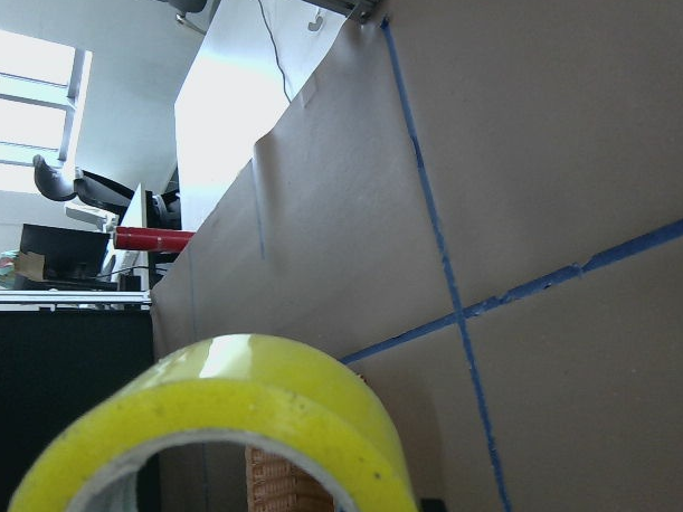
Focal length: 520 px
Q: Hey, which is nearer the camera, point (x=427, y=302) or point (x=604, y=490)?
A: Point (x=604, y=490).
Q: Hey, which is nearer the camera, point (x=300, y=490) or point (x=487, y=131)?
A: Point (x=487, y=131).
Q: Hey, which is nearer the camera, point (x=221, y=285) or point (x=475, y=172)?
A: Point (x=475, y=172).
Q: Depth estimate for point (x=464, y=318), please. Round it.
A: 47 centimeters.
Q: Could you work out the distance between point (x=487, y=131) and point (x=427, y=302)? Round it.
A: 17 centimeters.
